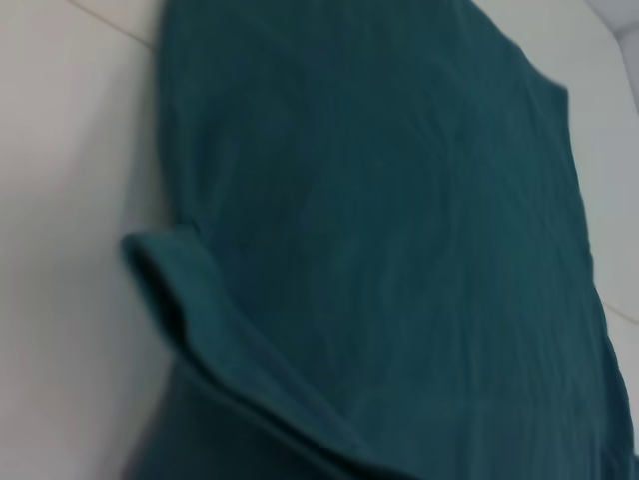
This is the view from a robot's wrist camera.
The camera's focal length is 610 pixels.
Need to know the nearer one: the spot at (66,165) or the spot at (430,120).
the spot at (66,165)
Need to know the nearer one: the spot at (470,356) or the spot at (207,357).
the spot at (207,357)
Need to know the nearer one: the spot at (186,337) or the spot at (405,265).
the spot at (186,337)
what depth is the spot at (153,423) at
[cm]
25.8 centimeters
